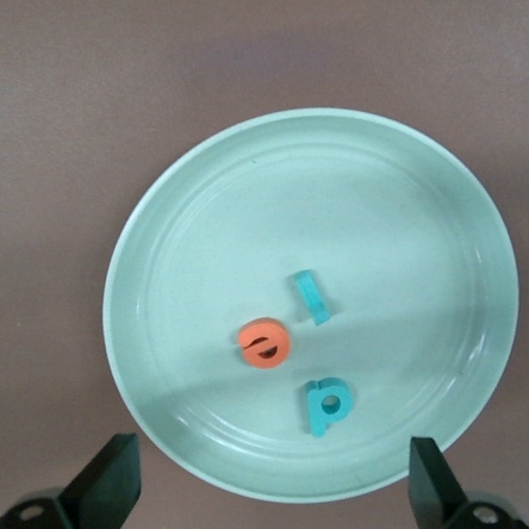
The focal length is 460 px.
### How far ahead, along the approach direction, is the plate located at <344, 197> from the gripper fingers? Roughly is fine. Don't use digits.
Three inches.

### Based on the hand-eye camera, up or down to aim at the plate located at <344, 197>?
Up.

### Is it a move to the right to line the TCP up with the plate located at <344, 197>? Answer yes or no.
Yes.

